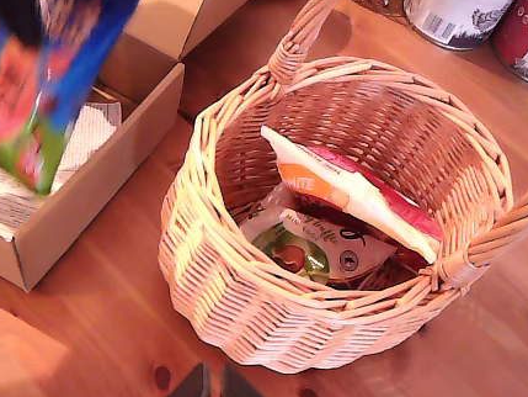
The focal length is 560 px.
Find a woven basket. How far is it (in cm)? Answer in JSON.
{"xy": [371, 110], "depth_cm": 40.3}
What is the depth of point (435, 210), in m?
0.422
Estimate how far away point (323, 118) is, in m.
0.410
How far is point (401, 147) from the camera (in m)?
0.417
